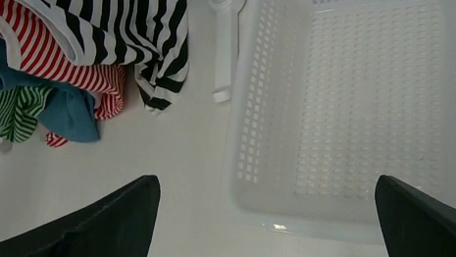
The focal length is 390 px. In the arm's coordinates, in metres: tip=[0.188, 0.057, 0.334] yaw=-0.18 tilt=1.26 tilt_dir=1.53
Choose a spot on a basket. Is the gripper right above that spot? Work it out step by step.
Basket: pixel (370, 60)
Going straight down, the gripper lands at: (372, 235)
Error right in the image ≈ 0.002 m
Error up in the image ≈ 0.228 m
Image right, in the arm's axes = (cos(yaw), sin(yaw)) = (cos(-0.18), sin(-0.18)) = (0.984, -0.179)
Image up, in the arm's axes = (-sin(yaw), cos(yaw)) = (0.179, 0.984)
Move = error right * image right + error up * image up = 0.002 * (0.984, -0.179) + 0.228 * (0.179, 0.984) = (0.043, 0.224) m
Goal = tip + move = (0.188, 0.057) + (0.043, 0.224) = (0.231, 0.281) m
Distance to move = sqrt(0.043^2 + 0.224^2) = 0.228 m
Lined up (within 0.02 m)? 0.228 >= 0.02, so no
